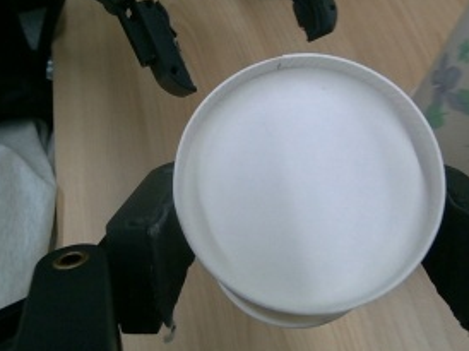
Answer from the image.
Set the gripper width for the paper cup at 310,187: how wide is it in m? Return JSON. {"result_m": 0.052}
